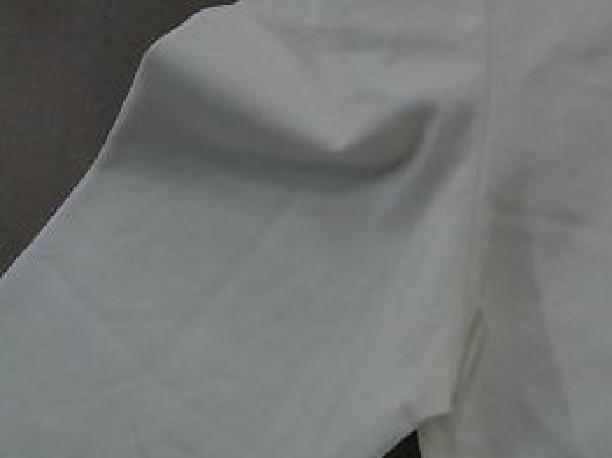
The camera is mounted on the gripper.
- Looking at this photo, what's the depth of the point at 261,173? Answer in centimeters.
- about 36cm
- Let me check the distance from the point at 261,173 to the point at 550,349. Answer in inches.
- about 4in
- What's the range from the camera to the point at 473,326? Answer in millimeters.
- about 316mm
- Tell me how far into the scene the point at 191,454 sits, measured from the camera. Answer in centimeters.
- about 36cm
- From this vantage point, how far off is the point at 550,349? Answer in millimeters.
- about 303mm
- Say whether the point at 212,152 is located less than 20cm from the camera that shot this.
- no
